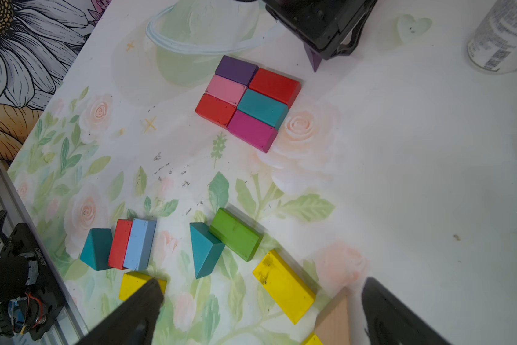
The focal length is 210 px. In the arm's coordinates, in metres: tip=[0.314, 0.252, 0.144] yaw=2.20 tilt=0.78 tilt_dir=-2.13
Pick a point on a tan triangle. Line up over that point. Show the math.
Tan triangle: at (332, 324)
Where the gripper would land: (305, 252)
Gap right in the image: about 0.024 m
Gap up in the image: about -0.048 m
Image right, in the arm's axes = (cos(yaw), sin(yaw)) = (cos(2.20), sin(2.20)) = (-0.589, 0.808)
Image up, in the arm's axes = (-sin(yaw), cos(yaw)) = (-0.808, -0.589)
Move = gap right * image right + gap up * image up = 0.024 * (-0.589, 0.808) + (-0.048) * (-0.808, -0.589) = (0.025, 0.048) m
Target = tip + move = (0.314, 0.252) + (0.025, 0.048) = (0.339, 0.300) m
Length of the move = sqrt(0.025^2 + 0.048^2) = 0.054 m
Lined up to begin with (within 0.02 m)? 0.054 >= 0.02, so no
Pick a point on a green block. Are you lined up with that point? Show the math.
Green block: at (228, 228)
Where the gripper would land: (305, 252)
Gap right in the image: about -0.084 m
Gap up in the image: about 0.022 m
Image right, in the arm's axes = (cos(yaw), sin(yaw)) = (cos(2.20), sin(2.20)) = (-0.589, 0.808)
Image up, in the arm's axes = (-sin(yaw), cos(yaw)) = (-0.808, -0.589)
Move = gap right * image right + gap up * image up = -0.084 * (-0.589, 0.808) + 0.022 * (-0.808, -0.589) = (0.032, -0.081) m
Target = tip + move = (0.314, 0.252) + (0.032, -0.081) = (0.346, 0.171) m
Length of the move = sqrt(0.032^2 + (-0.081)^2) = 0.087 m
Lined up (within 0.02 m)? 0.087 >= 0.02, so no
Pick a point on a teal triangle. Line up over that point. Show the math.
Teal triangle: at (208, 246)
Where the gripper would land: (305, 252)
Gap right in the image: about -0.099 m
Gap up in the image: about 0.004 m
Image right, in the arm's axes = (cos(yaw), sin(yaw)) = (cos(2.20), sin(2.20)) = (-0.589, 0.808)
Image up, in the arm's axes = (-sin(yaw), cos(yaw)) = (-0.808, -0.589)
Move = gap right * image right + gap up * image up = -0.099 * (-0.589, 0.808) + 0.004 * (-0.808, -0.589) = (0.055, -0.082) m
Target = tip + move = (0.314, 0.252) + (0.055, -0.082) = (0.369, 0.170) m
Length of the move = sqrt(0.055^2 + (-0.082)^2) = 0.099 m
Lined up to begin with (within 0.02 m)? 0.099 >= 0.02, so no
